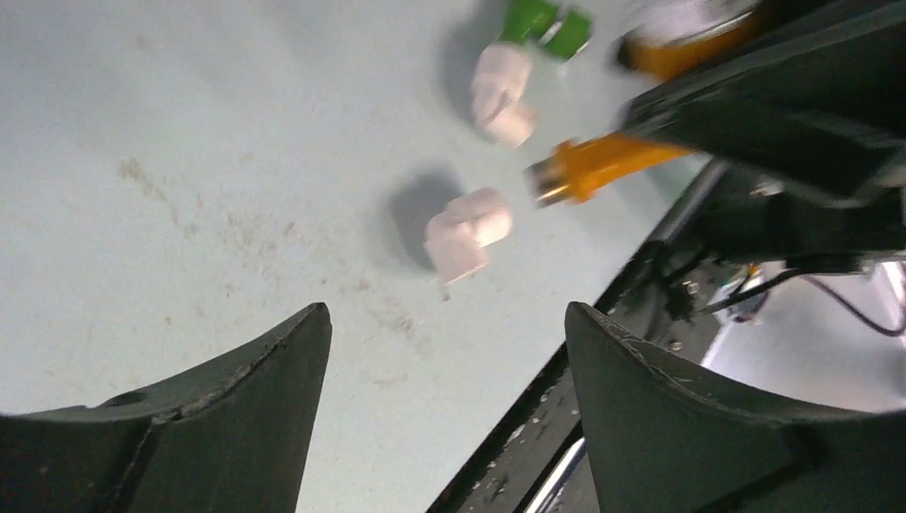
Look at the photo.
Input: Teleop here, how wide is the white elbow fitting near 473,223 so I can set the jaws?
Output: 62 mm or so.
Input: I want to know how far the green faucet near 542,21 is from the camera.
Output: About 351 mm.
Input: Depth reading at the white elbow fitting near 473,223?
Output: 298 mm.
